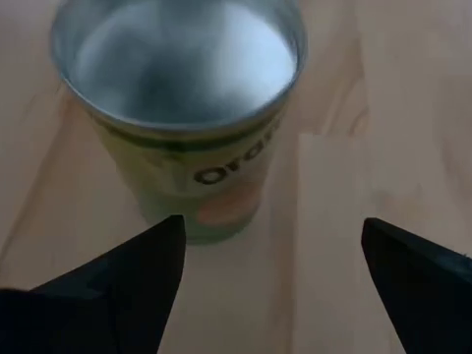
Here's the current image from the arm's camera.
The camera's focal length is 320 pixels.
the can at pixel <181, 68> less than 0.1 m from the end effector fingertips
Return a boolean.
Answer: true
